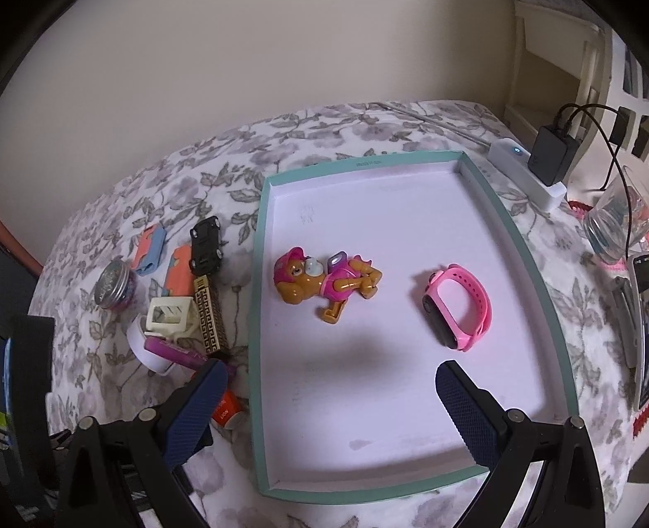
depth reading for the teal tray near 527,251: 16.5 centimetres
the pink watch near 459,311 distance from lens: 17.8 centimetres
the pink watch near 459,311 distance from the spot at pixel 212,129: 54.7 centimetres
farther from camera (the spot at pixel 303,187 vs the spot at pixel 212,129): The spot at pixel 212,129
camera proximity the spot at pixel 368,120 vs the spot at pixel 387,280: The spot at pixel 387,280
the spot at pixel 228,267 distance from lens: 24.9 centimetres
